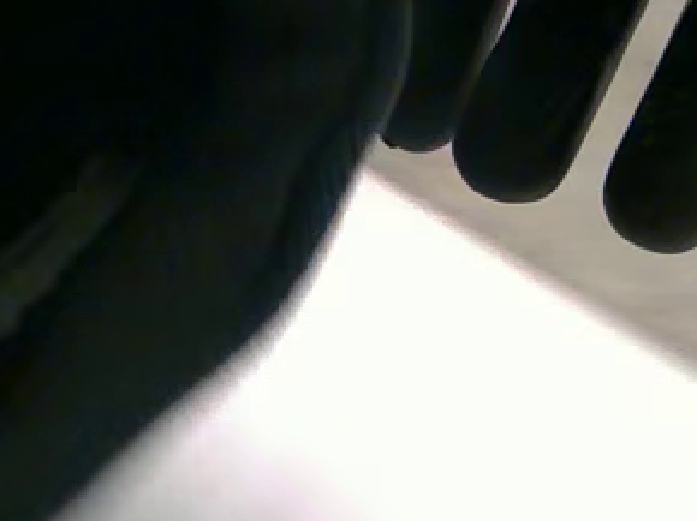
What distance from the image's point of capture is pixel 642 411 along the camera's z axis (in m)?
0.50

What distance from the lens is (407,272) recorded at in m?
0.50

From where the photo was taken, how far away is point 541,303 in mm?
564

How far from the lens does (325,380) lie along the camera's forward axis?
36.1cm

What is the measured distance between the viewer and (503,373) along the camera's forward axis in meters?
0.45

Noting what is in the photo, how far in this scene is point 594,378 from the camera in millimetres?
506

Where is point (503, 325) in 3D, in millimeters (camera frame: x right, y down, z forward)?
(81, 34, 498)

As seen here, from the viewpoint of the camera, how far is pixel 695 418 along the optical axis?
538mm

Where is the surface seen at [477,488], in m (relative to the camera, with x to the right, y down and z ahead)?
(0.048, 0.084, 0.352)

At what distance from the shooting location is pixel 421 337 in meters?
0.44

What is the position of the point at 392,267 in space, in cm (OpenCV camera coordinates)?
(2.3, 0.3, 49.6)

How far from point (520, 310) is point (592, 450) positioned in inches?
4.64

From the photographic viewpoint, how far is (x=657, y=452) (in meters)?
0.47
